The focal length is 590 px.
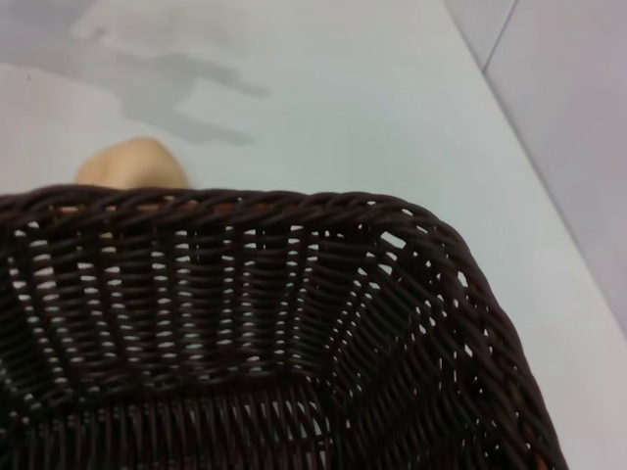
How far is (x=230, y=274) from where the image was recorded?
0.712 ft

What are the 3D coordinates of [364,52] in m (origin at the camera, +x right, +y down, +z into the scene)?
(0.040, -0.163, 0.526)

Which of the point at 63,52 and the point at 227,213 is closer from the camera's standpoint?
the point at 227,213

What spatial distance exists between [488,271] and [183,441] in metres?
0.214

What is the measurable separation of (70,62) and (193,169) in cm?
13.4

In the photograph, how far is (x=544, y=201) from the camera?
0.434m

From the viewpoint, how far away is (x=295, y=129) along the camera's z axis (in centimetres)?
42.8

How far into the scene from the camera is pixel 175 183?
323 millimetres

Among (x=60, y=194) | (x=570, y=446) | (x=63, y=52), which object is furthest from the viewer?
(x=63, y=52)

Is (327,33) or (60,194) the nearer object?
(60,194)

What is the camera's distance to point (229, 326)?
0.242m

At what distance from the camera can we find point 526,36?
1.592 feet

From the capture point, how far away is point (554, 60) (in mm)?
447

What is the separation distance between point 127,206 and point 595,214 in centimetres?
31.8

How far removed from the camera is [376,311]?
23.2cm

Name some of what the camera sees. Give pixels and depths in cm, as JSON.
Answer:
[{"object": "pastry", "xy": [132, 163], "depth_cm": 30.5}]

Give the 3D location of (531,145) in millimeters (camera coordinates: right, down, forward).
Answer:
(167, -72, 472)

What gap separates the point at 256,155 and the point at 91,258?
0.214 m
